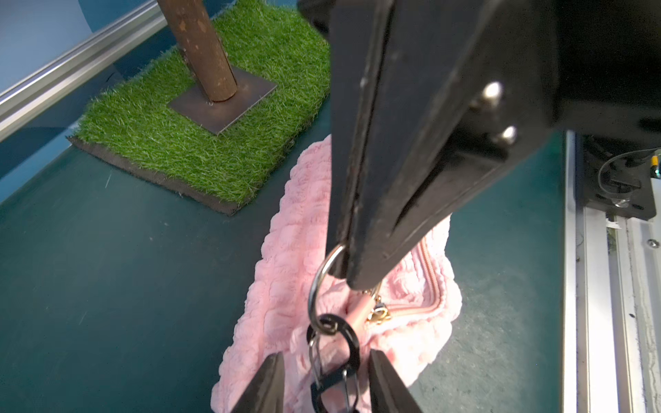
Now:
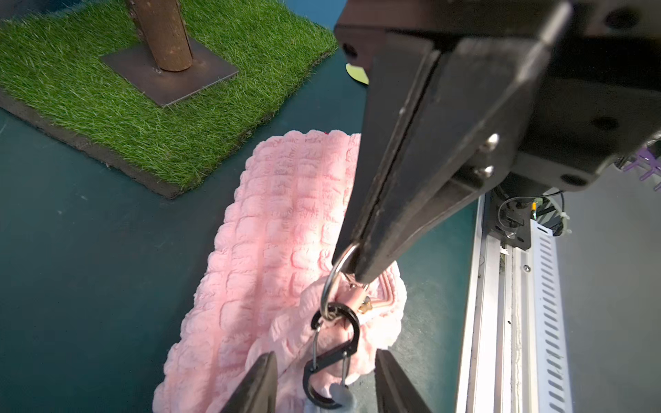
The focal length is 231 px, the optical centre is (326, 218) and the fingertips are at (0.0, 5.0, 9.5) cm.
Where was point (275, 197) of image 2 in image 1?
[315, 202]
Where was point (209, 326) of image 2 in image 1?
[254, 332]
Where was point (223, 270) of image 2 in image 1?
[267, 278]
